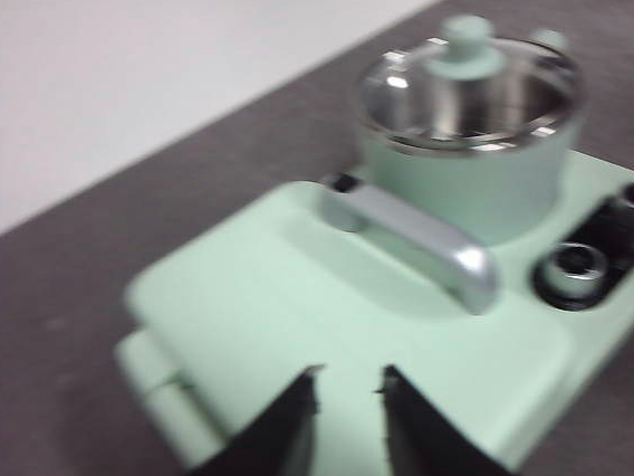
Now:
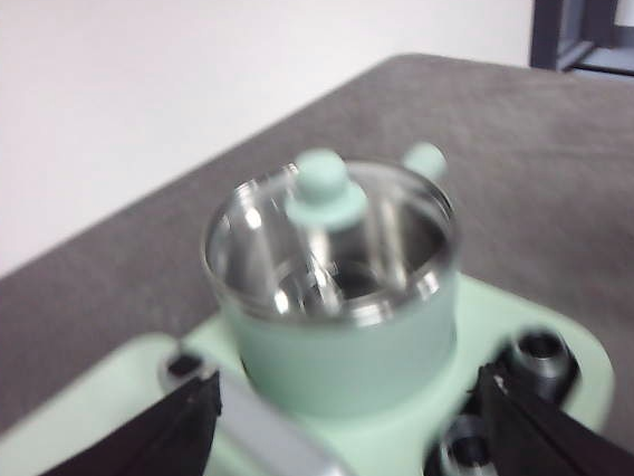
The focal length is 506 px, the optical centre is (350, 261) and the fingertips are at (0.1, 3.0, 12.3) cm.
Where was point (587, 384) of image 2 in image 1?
out of view
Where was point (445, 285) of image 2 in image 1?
[563, 131]
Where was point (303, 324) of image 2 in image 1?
[439, 151]
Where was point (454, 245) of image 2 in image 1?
[577, 101]
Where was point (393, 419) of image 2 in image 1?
[503, 246]
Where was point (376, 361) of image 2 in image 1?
[495, 189]
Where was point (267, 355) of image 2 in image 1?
[405, 183]
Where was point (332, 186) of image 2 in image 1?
[477, 43]
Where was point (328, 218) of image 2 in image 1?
[470, 72]
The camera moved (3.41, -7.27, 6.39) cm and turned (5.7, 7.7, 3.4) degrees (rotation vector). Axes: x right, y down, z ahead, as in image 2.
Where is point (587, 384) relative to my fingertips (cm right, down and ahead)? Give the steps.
Match in image 1: out of view, so can't triangulate
Estimated depth ≈ 31.4 cm
Right of the camera = (x - centre x) × depth / focal length = (587 - 350) × 31.4 / 506 = 14.7 cm
Down from the camera = (y - centre y) × depth / focal length = (384 - 261) × 31.4 / 506 = 7.6 cm
From the fingertips = (right, down, depth) - fingertips = (14.7, 7.6, 31.4) - (0.1, 3.0, 12.3) = (14.6, 4.6, 19.1) cm
Would the fingertips close on that exact spot? no
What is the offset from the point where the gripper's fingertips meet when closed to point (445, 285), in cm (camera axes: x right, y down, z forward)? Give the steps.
Match in image 1: (563, 131)
Lens distortion: small
With the camera's turn undone = (563, 131) rotated by (-5.7, -7.7, -3.4) degrees = (477, 178)
Parallax in y = 178 - 285 = -107 px
Pixels from centre = 178 - 261 = -83 px
Depth = (focal length × move down - pixels from centre × move ahead) / parallax = (506 × (-7.27) - (-83) × 6.39) / (-107) = (-3678.62 - (-530.37)) / (-107) = -3148.25 / (-107) = 29.4 cm
Right of the camera = (x - centre x) × depth / focal length = (445 - 350) × 29.4 / 506 = 5.5 cm
Down from the camera = (y - centre y) × depth / focal length = (285 - 261) × 29.4 / 506 = 1.4 cm
From the fingertips = (right, down, depth) - fingertips = (5.5, 1.4, 29.4) - (0.1, 3.0, 12.3) = (5.4, -1.6, 17.1) cm
Would the fingertips close on that exact spot? no
